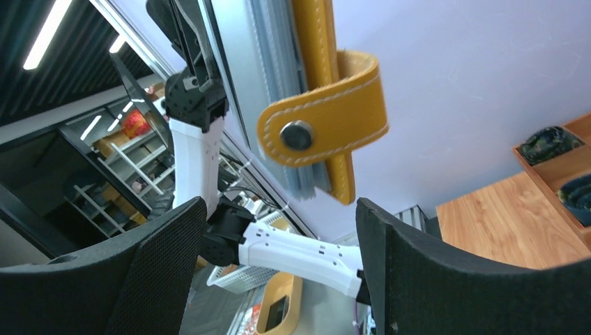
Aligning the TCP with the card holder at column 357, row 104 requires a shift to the right.
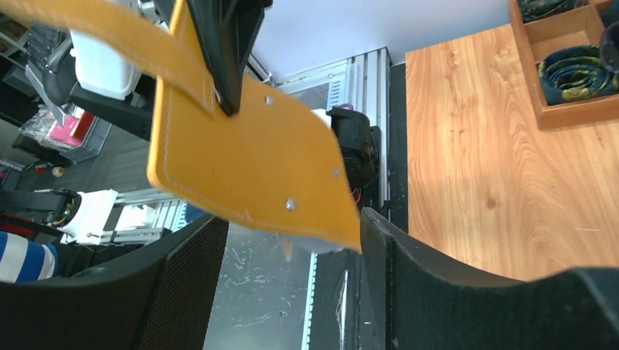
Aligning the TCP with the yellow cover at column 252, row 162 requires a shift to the left.
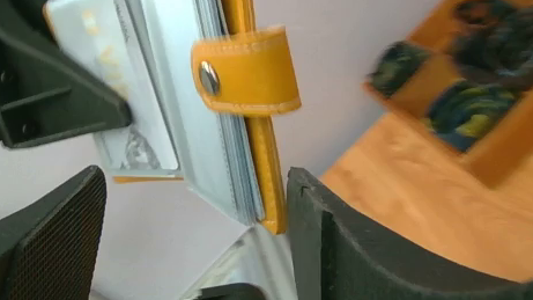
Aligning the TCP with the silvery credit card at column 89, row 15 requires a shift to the left.
